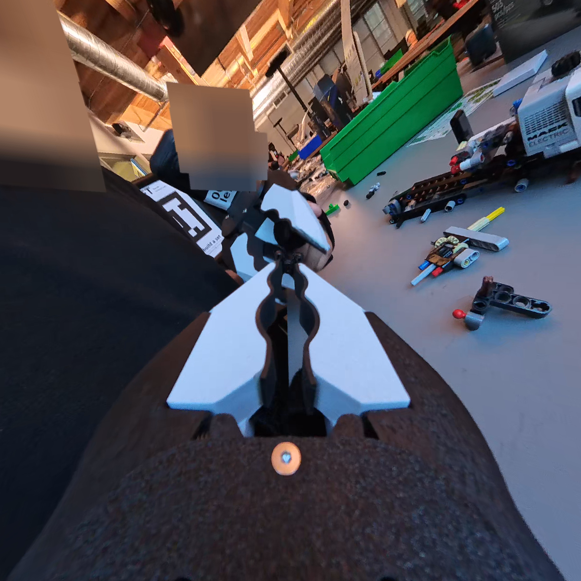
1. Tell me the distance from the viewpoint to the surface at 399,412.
About 6.2 centimeters
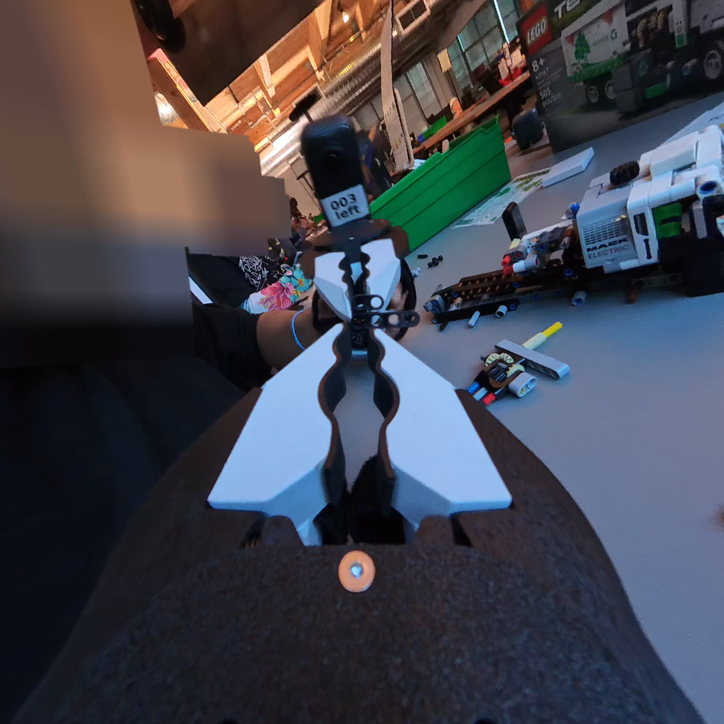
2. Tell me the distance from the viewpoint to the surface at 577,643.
About 4.2 centimeters
